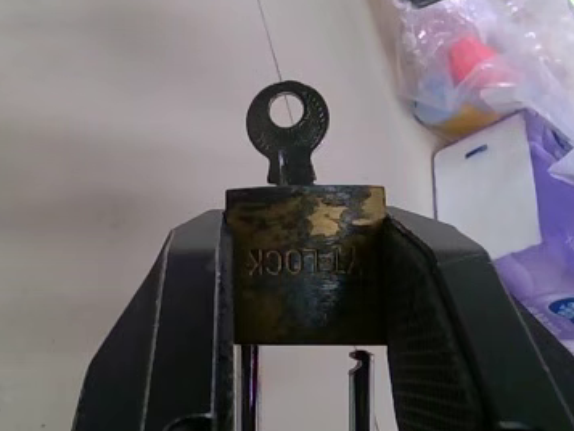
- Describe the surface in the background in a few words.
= A plain, pale, off-white surface
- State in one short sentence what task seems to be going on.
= The gripper is holding a padlock that has a key in it.
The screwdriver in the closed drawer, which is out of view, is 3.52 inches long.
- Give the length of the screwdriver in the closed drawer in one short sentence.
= The screwdriver in the closed drawer is 3.52 inches long.
- need distance the brass padlock located at (304, 262) to the spot at (504, 306)
(in centimeters) Digits only.
= 3.0
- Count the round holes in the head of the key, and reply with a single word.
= One
- Please estimate how far the spot at (417, 251) lies from the spot at (479, 140). (in centimeters) Digits only.
= 31.5
- How far is the brass padlock located at (304, 262) from me, looking through this camera? (in centimeters) Digits only.
= 9.4
